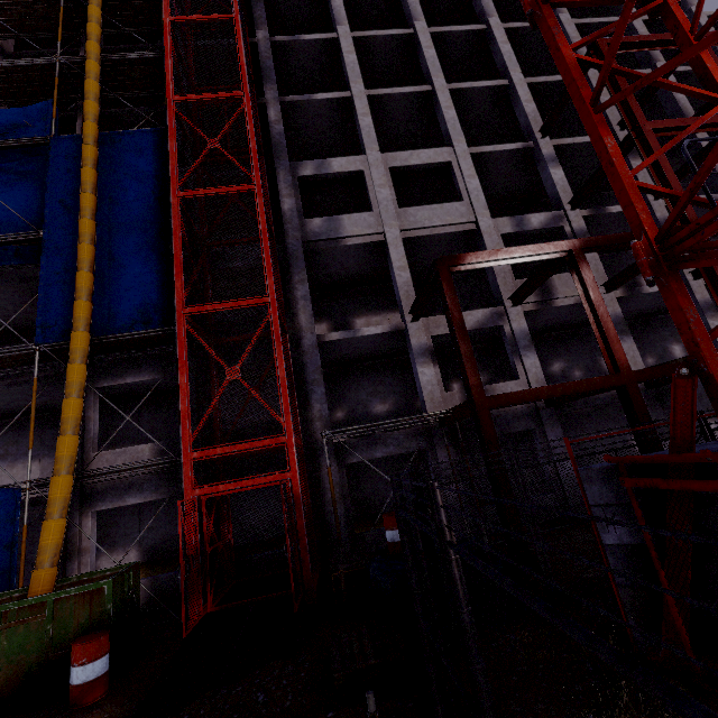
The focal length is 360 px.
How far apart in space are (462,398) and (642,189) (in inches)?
347

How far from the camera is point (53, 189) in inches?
483

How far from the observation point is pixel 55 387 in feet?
42.5

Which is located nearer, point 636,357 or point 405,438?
point 405,438

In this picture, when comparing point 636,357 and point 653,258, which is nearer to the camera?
point 653,258

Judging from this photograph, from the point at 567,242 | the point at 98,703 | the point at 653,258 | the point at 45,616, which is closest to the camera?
the point at 653,258

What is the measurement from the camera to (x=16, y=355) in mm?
11133

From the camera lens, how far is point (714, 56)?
13047mm

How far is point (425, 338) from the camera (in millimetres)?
13383

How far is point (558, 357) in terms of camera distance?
17984 millimetres

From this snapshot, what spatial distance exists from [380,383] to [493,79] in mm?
20031

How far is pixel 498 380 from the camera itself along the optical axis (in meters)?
17.4

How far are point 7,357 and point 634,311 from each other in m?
25.1

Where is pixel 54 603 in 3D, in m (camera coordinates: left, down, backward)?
(5.79, 4.64, -6.82)

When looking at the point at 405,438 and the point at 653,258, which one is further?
the point at 405,438

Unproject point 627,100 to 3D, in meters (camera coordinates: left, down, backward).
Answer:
(-9.07, -8.73, -12.12)

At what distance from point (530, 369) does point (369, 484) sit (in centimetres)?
813

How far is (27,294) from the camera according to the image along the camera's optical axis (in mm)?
14023

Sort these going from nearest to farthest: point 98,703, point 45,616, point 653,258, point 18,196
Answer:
point 653,258
point 98,703
point 45,616
point 18,196

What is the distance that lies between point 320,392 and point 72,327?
25.7 feet

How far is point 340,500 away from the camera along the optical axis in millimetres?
11578

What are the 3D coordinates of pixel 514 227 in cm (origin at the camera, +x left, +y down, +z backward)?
(-660, -560, -1526)

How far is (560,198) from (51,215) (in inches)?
770
